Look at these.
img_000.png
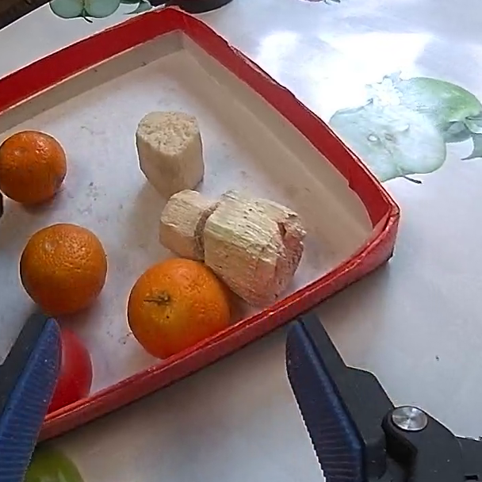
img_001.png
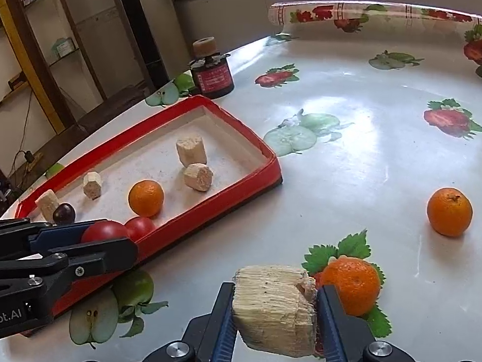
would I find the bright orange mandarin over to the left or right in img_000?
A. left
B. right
A. left
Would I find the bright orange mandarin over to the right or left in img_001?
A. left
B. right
B. right
